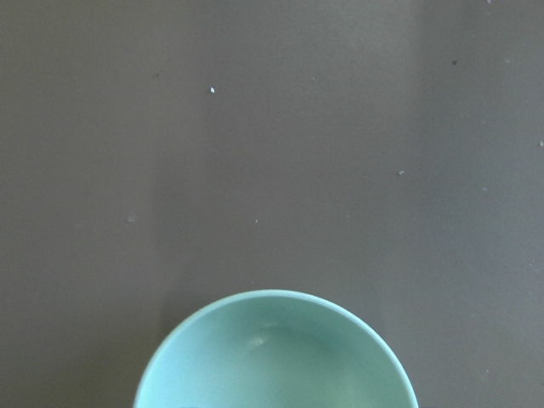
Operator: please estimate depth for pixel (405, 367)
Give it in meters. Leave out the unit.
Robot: 0.236
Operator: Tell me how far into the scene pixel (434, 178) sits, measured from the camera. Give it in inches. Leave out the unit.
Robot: 9.4
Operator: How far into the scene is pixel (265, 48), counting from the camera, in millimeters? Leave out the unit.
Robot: 249
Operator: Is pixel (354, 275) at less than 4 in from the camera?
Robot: No.
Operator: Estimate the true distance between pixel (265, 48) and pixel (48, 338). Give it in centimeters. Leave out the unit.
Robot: 23.0
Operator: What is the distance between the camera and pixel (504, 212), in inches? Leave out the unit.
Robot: 9.3
